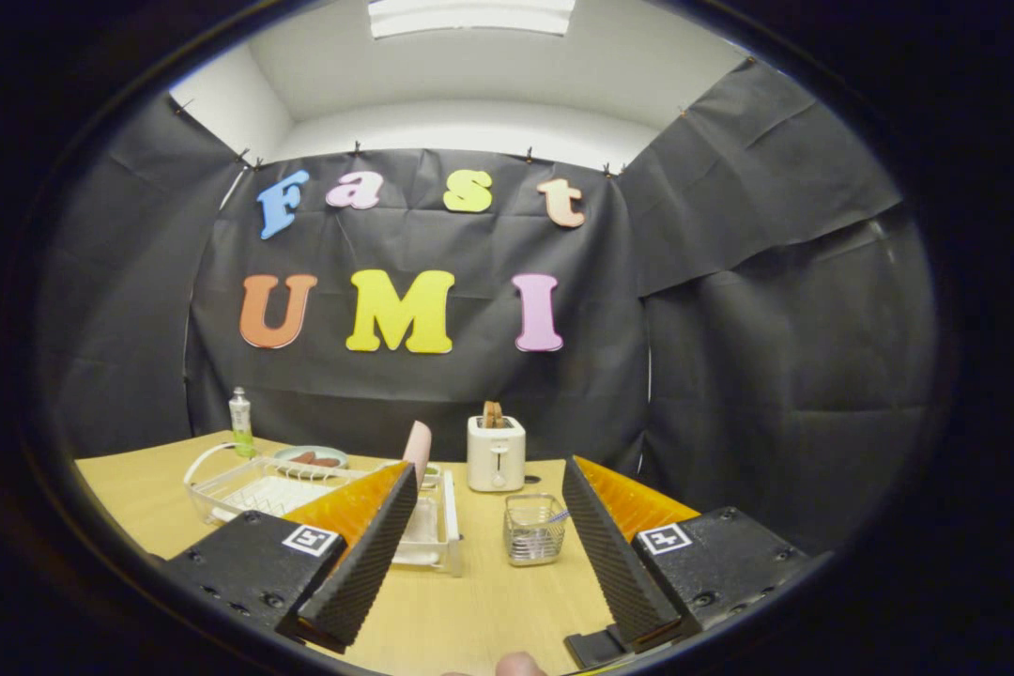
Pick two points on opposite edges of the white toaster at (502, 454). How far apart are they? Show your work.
Real size ≈ 12.0 cm
Edge pixels: (466, 453), (524, 455)
Size in the image = sqrt((524 - 466)^2 + (455 - 453)^2) = 58 px
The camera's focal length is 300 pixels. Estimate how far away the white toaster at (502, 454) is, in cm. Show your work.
Depth = focal length * real size / size in the image = 300 * 12.0 / 58 = 62.1 cm
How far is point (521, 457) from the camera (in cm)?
59.9
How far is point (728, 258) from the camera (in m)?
0.599
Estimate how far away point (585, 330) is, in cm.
103.1
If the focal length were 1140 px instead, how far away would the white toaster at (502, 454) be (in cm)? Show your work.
Depth = focal length * real size / size in the image = 1140 * 12.0 / 58 = 235.9 cm
